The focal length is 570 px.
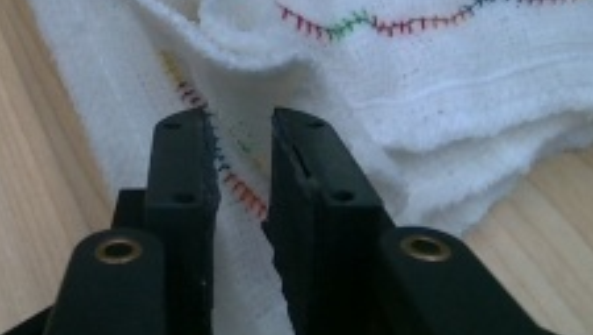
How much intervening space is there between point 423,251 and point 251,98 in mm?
40

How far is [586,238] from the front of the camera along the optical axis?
0.154 m

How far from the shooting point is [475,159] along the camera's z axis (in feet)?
0.456

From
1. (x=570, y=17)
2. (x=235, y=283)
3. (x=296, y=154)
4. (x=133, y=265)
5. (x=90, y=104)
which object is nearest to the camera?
(x=133, y=265)

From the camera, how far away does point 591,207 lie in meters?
0.158

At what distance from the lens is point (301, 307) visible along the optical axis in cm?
7.8

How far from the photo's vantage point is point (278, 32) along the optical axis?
9.7 centimetres

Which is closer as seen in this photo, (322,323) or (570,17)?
(322,323)

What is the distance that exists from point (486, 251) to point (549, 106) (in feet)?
0.119

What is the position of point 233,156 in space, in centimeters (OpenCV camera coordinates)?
(-1.2, -0.2, 10.7)

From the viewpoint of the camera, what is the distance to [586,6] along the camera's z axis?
0.149m

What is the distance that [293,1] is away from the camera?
117 millimetres

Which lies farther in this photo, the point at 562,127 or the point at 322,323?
the point at 562,127

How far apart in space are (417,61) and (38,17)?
97 millimetres

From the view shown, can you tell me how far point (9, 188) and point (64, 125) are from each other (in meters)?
0.020

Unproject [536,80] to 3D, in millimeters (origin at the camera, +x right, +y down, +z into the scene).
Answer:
(54, -20, 141)

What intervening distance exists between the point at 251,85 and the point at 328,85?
1.3 cm

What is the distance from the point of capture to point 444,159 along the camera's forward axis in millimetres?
135

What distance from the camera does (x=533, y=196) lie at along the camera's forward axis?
155 millimetres

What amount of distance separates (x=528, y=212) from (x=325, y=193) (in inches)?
3.77

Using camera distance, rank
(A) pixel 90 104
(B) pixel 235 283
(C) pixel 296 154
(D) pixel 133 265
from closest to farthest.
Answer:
(D) pixel 133 265 → (C) pixel 296 154 → (B) pixel 235 283 → (A) pixel 90 104

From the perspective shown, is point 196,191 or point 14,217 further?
point 14,217

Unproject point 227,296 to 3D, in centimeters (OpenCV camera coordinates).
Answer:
(-1.3, 2.3, 10.4)
